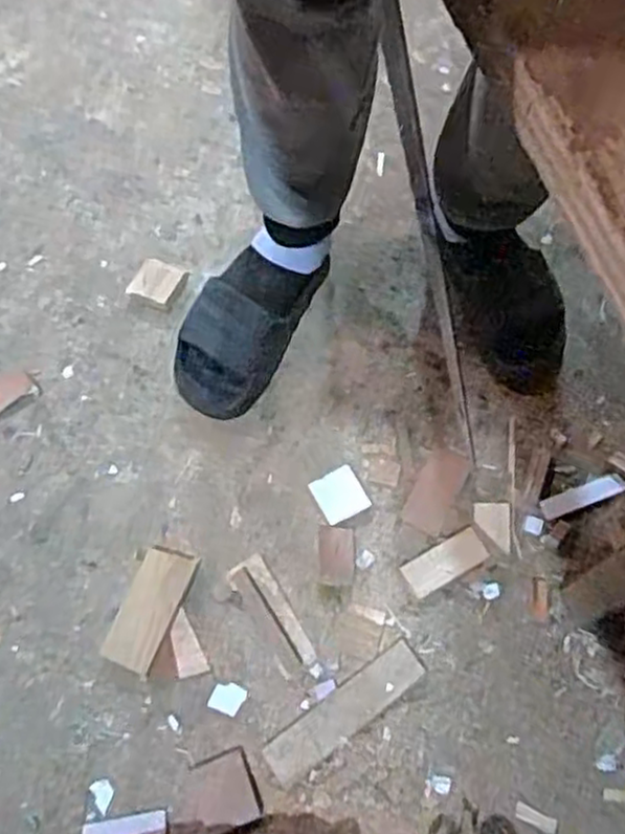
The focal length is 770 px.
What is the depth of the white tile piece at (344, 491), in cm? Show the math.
Endpoints: (327, 473), (352, 518)
Physical span ~ 5.7 cm
Span in pixels = sqrt((352 - 327)**2 + (518 - 473)**2) = 51 px
Depth = focal length * physical span / span in pixels = 770 * 5.7 / 51 = 86.1 cm
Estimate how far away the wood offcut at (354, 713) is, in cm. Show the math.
Endpoints: (270, 771), (415, 654)
Physical span ~ 18.8 cm
Span in pixels = sqrt((415 - 270)**2 + (771 - 654)**2) = 186 px
Depth = focal length * physical span / span in pixels = 770 * 18.8 / 186 = 77.8 cm
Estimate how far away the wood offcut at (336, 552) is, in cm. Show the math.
Endpoints: (336, 526), (336, 587)
Physical span ~ 6.5 cm
Span in pixels = 587 - 526 = 61 px
Depth = focal length * physical span / span in pixels = 770 * 6.5 / 61 = 82.0 cm
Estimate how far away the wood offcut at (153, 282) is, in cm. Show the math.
Endpoints: (135, 273), (179, 288)
Physical span ~ 5.6 cm
Span in pixels = sqrt((179 - 135)**2 + (288 - 273)**2) = 46 px
Depth = focal length * physical span / span in pixels = 770 * 5.6 / 46 = 93.7 cm
